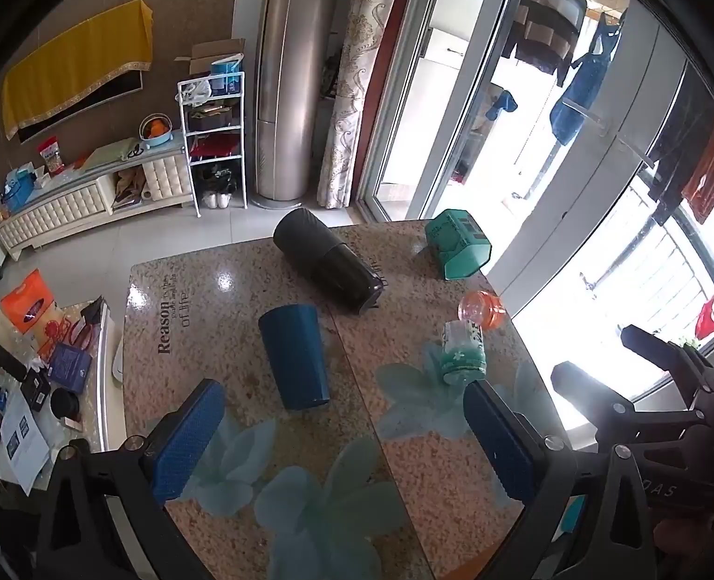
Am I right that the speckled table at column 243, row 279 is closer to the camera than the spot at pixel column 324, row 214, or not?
Yes.

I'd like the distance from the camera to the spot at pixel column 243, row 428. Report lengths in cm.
Approximately 29.5 centimeters.

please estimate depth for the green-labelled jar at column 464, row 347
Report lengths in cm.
The camera is 35.6 centimeters from the green-labelled jar at column 464, row 347.

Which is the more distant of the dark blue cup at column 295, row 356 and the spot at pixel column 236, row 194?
The spot at pixel column 236, row 194.

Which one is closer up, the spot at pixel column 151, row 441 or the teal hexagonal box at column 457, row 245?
Pretty sure it's the spot at pixel column 151, row 441.

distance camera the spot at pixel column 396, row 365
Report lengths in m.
I'd say 0.387 meters.

